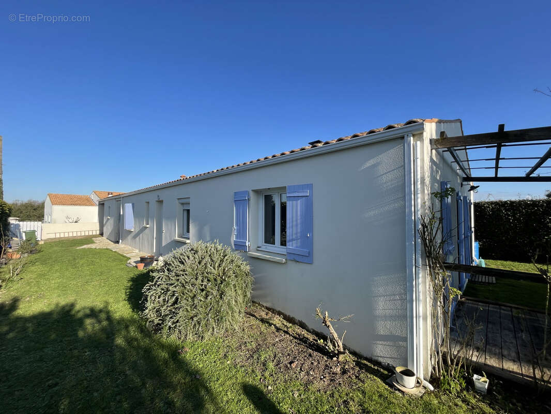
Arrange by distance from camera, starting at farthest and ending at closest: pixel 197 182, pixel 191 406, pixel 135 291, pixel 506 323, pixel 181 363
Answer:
pixel 197 182 → pixel 135 291 → pixel 506 323 → pixel 181 363 → pixel 191 406

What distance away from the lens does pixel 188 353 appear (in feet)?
12.0

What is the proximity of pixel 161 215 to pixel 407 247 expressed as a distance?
1102cm

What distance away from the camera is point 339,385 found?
9.55 feet

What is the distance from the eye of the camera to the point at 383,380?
9.78 feet

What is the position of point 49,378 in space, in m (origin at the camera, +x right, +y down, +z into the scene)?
(-3.01, 2.28, 3.01)

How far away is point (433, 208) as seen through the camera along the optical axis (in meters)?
3.32

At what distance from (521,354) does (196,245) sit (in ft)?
18.7

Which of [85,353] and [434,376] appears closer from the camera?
[434,376]

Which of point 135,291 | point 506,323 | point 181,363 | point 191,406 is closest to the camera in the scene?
point 191,406

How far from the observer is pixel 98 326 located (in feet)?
14.6

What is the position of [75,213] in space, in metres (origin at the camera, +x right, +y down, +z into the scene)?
(-24.13, 0.78, 27.31)

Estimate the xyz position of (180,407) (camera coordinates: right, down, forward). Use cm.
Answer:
(-108, 228, 257)

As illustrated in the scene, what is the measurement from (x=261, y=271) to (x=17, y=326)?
15.9 ft

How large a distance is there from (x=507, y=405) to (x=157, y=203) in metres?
12.4

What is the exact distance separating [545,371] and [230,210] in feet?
20.4

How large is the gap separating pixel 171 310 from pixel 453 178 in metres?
6.50

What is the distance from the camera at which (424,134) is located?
9.89 ft

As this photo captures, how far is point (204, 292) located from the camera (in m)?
3.99

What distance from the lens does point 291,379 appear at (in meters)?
3.05

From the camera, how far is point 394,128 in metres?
3.13

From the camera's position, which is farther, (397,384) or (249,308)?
(249,308)

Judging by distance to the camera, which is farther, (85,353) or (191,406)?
(85,353)
